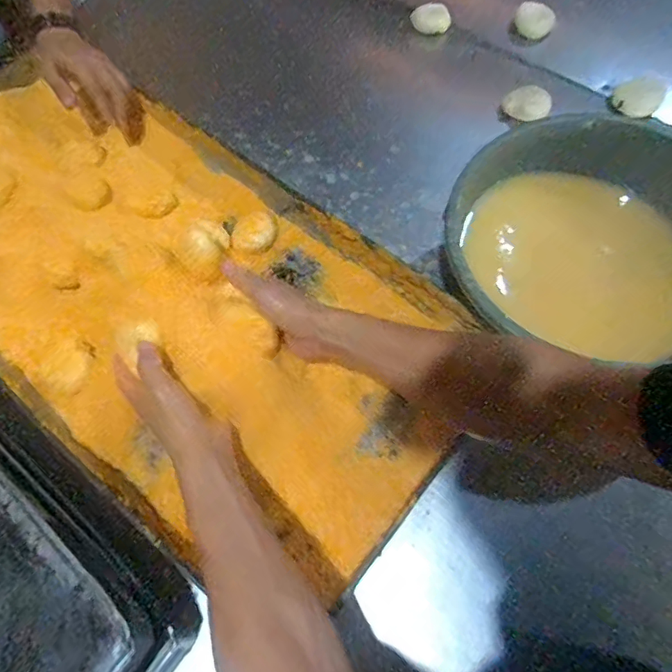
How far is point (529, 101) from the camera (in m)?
0.675
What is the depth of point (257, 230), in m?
0.612
